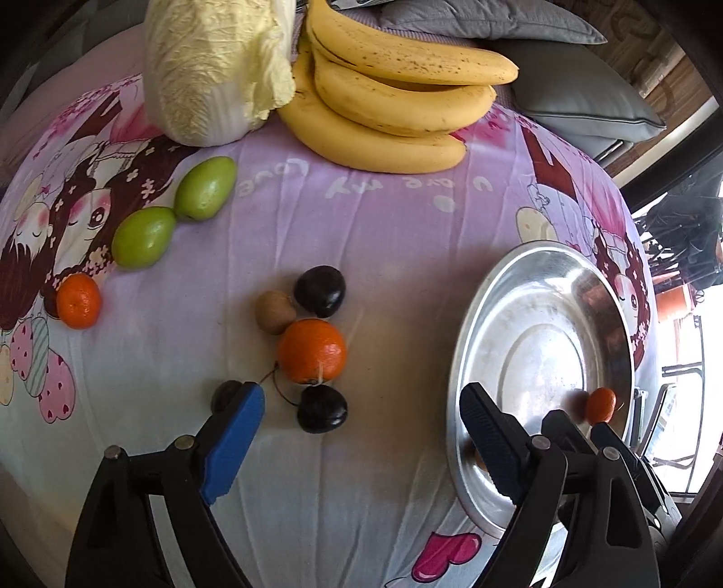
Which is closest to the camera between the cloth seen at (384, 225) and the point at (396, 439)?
The point at (396, 439).
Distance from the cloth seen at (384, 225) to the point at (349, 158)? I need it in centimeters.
6.2 centimeters.
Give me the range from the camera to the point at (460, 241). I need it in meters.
0.195 meters.
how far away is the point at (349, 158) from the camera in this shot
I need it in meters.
0.189 meters.
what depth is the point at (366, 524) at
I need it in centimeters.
13.9 centimeters.
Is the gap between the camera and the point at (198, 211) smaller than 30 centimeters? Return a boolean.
True
